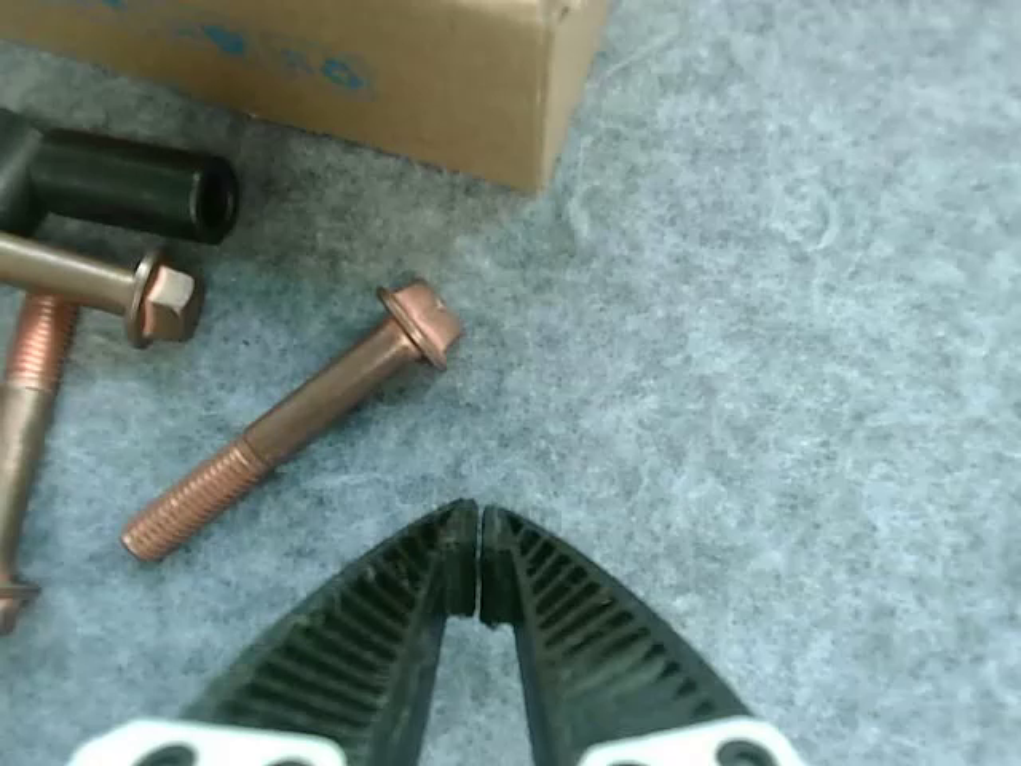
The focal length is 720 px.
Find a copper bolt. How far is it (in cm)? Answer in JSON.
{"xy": [420, 327], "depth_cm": 13.8}
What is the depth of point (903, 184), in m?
0.16
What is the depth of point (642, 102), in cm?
16.3
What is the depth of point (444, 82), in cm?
12.7
